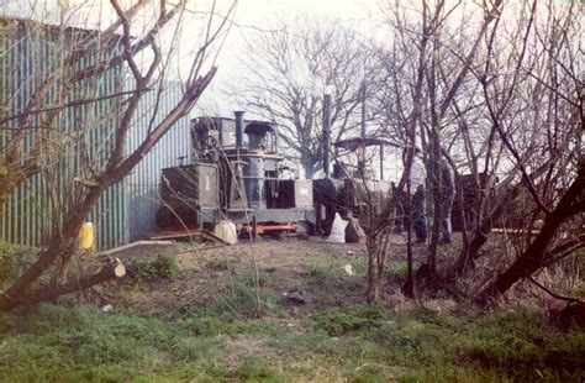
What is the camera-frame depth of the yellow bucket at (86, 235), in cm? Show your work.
Edge pixels: (86, 221), (86, 250)
True size across the line of sight ≈ 33.9 cm
Size in pixels = 250 - 221 = 29 px
Focal length ≈ 600 px
Depth = focal length × true size / size in pixels = 600 × 33.9 / 29 = 701.4 cm
